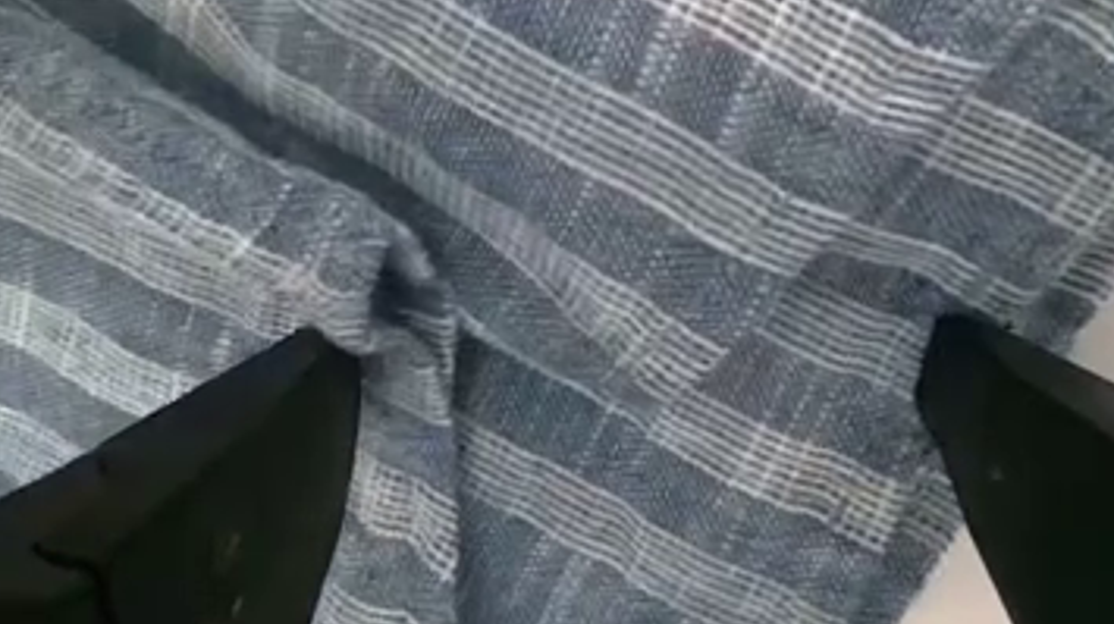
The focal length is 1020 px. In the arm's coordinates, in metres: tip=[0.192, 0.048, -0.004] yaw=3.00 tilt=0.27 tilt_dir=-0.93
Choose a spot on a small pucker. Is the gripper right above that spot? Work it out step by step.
Small pucker: at (396, 302)
Spot straight below the gripper: (649, 369)
Error right in the picture ≈ -0.026 m
Error up in the picture ≈ 0.006 m
Picture right, in the arm's axes = (cos(yaw), sin(yaw)) = (cos(3.00), sin(3.00)) = (-0.990, 0.141)
Picture up, in the arm's axes = (-sin(yaw), cos(yaw)) = (-0.141, -0.990)
Move = error right * picture right + error up * picture up = -0.026 * (-0.990, 0.141) + 0.006 * (-0.141, -0.990) = (0.025, -0.010) m
New position = tip + move = (0.192, 0.048) + (0.025, -0.010) = (0.217, 0.038) m
Length of the move = sqrt(0.025^2 + (-0.010)^2) = 0.027 m
Lined up (within 0.02 m)? 0.027 >= 0.02, so no
